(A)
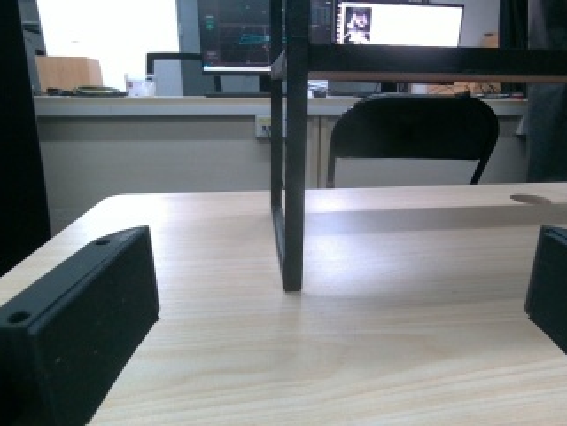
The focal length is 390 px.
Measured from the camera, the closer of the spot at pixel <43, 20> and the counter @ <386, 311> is the counter @ <386, 311>.
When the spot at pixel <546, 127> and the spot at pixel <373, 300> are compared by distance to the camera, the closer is the spot at pixel <373, 300>.
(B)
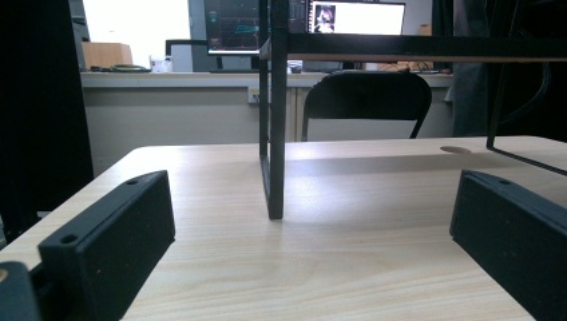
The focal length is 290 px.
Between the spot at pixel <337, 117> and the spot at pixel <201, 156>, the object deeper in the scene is the spot at pixel <337, 117>.
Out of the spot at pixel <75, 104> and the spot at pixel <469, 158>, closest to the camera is the spot at pixel <469, 158>.
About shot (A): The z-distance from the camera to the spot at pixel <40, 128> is 1.39 m.
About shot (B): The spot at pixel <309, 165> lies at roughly 0.40 m from the camera.
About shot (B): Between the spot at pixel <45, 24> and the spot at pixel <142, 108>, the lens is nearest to the spot at pixel <45, 24>.
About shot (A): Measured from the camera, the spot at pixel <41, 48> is 3.66 m away.
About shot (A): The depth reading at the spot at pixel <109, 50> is 3.52 m.
